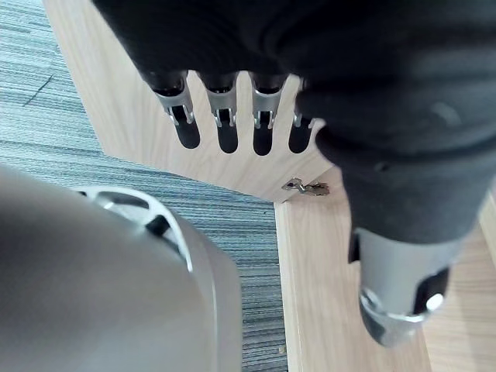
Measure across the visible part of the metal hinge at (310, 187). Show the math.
Actual span ≈ 10.5 cm
Opposite edges: (286, 183), (329, 191)
Apparent span = √((329 - 286)² + (191 - 183)²) = 44 px
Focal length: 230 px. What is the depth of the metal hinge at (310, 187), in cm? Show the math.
Depth = focal length × actual span / apparent span = 230 × 10.5 / 44 = 54.9 cm
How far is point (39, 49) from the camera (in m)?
0.617
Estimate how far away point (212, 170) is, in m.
0.518
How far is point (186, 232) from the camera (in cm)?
9.1
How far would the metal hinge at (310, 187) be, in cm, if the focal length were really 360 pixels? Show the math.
Depth = focal length × actual span / apparent span = 360 × 10.5 / 44 = 85.9 cm
